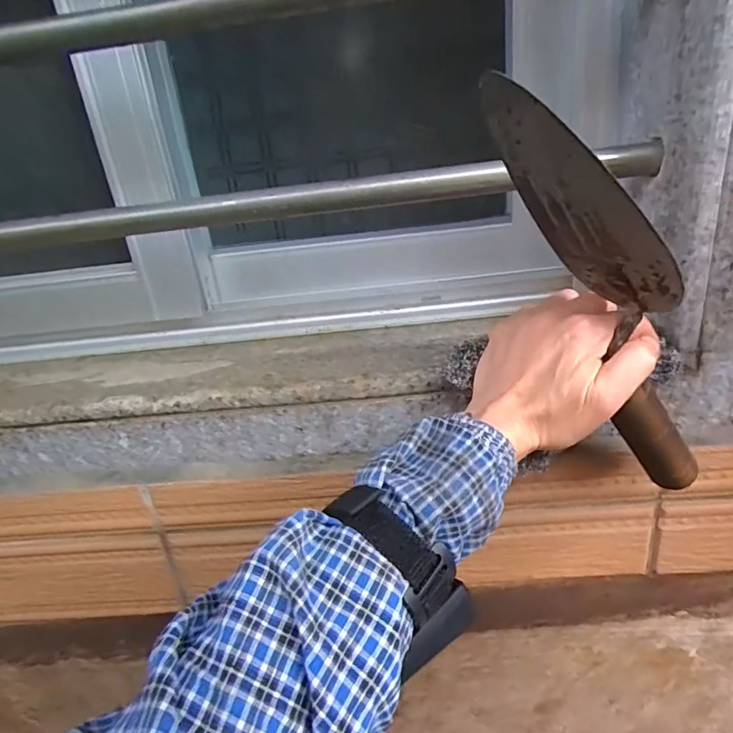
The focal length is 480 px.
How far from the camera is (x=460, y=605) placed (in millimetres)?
279

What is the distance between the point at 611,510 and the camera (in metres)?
0.377

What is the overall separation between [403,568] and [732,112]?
0.308 m

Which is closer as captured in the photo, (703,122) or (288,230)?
(703,122)

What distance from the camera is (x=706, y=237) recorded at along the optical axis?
0.987 feet

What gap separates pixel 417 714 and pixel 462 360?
0.991 feet

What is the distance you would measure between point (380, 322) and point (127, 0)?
326 millimetres

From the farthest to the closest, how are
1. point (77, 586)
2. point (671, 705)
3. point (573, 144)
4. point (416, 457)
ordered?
point (77, 586) → point (671, 705) → point (416, 457) → point (573, 144)

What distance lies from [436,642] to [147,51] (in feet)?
1.614

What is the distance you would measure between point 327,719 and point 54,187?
57.6 cm

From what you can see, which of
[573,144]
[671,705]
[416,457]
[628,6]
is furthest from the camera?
[671,705]

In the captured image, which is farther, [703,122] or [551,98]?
[551,98]

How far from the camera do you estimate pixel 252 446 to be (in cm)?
37.7

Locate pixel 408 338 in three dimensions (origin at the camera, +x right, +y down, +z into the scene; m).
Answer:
(0.036, -0.024, 0.413)

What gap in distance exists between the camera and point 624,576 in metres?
0.398

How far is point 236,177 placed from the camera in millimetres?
479

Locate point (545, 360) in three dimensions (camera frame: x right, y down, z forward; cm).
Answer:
(10.6, -0.4, 28.6)

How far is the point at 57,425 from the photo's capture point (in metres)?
0.372

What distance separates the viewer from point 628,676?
14.86 inches

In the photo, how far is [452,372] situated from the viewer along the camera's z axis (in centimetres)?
33.3

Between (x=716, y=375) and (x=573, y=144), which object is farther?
(x=716, y=375)

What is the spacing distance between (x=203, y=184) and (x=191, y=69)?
9.9cm

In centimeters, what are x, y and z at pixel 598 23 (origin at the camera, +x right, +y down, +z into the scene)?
(17.1, -25.4, 35.7)
